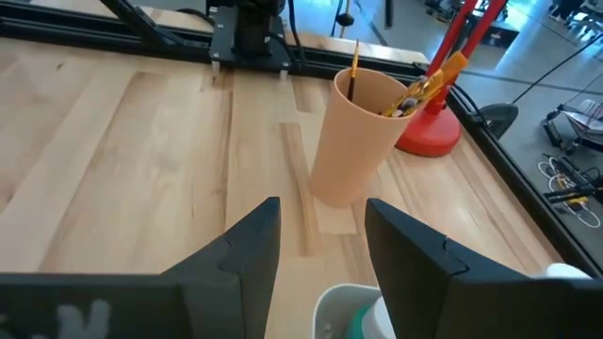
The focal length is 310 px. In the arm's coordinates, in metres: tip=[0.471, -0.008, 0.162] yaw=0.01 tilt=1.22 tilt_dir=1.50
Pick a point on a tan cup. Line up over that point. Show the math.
Tan cup: at (361, 133)
Where the gripper would land: below the image
Gap right in the image ≈ 0.052 m
Gap up in the image ≈ 0.143 m
Image right, in the arm's axes = (cos(yaw), sin(yaw)) = (cos(0.01), sin(0.01)) = (1.000, 0.010)
Image up, in the arm's axes = (-sin(yaw), cos(yaw)) = (-0.010, 1.000)
Move = gap right · image right + gap up · image up = 0.052 · (1.000, 0.010) + 0.143 · (-0.010, 1.000) = (0.051, 0.144) m
Target = tip + move = (0.471, -0.008) + (0.051, 0.144) = (0.522, 0.136) m
Length of the move = √(0.051² + 0.144²) = 0.153 m
Lined up already (within 0.02 m)? 0.153 ≥ 0.02, so no
